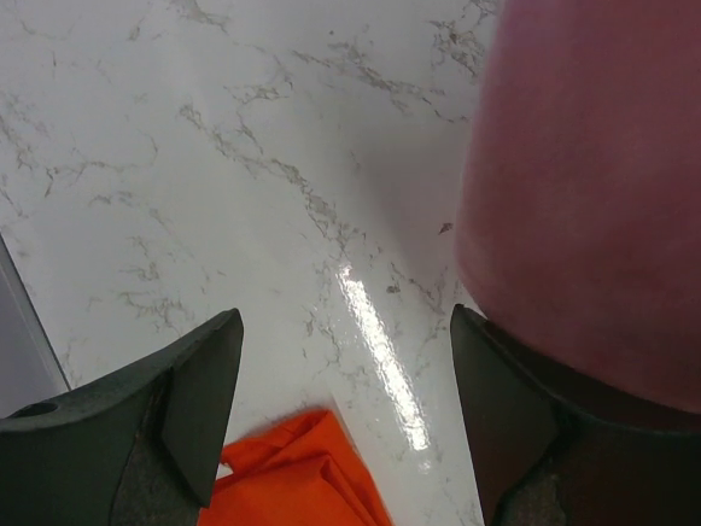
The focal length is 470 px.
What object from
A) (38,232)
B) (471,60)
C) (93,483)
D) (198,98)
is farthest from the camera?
(38,232)

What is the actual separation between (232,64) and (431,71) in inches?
5.98

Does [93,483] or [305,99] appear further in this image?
[305,99]

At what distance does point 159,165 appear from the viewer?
377 mm

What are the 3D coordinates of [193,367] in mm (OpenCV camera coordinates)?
(-35, 23, 104)

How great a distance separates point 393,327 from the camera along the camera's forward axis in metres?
0.371

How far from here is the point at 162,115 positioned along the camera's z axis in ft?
1.221

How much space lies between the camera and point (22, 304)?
1.348ft

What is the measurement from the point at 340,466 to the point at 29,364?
0.286 m

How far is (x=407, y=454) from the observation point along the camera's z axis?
1.248 ft

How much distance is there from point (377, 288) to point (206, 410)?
26.1 centimetres

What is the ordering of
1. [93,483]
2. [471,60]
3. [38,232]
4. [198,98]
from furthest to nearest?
[38,232]
[198,98]
[471,60]
[93,483]

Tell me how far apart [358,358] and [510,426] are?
0.284 meters

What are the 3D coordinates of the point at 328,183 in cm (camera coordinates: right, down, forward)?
(-1.7, -6.1, 36.4)

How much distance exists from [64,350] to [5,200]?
0.445 feet

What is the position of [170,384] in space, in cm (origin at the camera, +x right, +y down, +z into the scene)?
(-3.5, 2.4, 9.2)

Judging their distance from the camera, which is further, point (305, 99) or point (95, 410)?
point (305, 99)

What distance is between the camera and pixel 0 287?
0.420m

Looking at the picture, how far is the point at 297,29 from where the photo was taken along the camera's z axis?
13.96 inches

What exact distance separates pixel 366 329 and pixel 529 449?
0.288 meters

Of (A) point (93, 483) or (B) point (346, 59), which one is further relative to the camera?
(B) point (346, 59)

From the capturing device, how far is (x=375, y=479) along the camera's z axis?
1.264 ft

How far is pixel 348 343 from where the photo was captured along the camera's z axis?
376 millimetres
